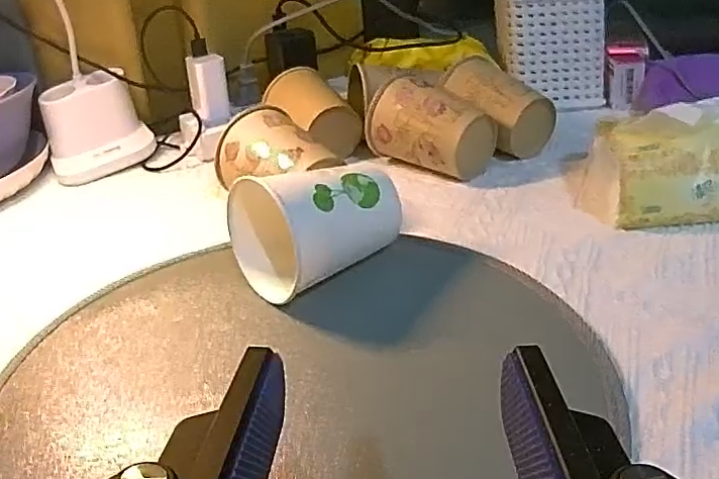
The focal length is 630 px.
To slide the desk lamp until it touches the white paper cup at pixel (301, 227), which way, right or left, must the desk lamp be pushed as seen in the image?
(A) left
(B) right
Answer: (B) right
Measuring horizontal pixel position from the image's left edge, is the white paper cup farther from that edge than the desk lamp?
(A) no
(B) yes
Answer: (B) yes
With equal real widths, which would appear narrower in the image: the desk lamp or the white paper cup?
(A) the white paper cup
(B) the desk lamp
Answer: (B) the desk lamp
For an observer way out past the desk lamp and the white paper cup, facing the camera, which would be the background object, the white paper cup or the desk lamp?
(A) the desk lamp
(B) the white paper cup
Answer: (B) the white paper cup
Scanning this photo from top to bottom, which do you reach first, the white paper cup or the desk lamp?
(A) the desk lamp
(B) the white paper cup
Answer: (A) the desk lamp
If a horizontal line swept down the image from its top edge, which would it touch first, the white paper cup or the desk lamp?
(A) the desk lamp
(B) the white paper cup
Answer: (A) the desk lamp
